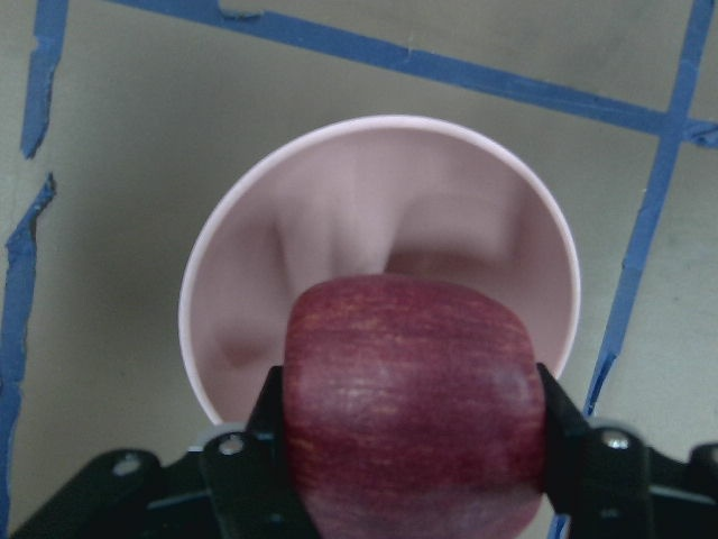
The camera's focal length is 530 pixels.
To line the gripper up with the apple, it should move 1 millimeter right and 16 millimeters up.
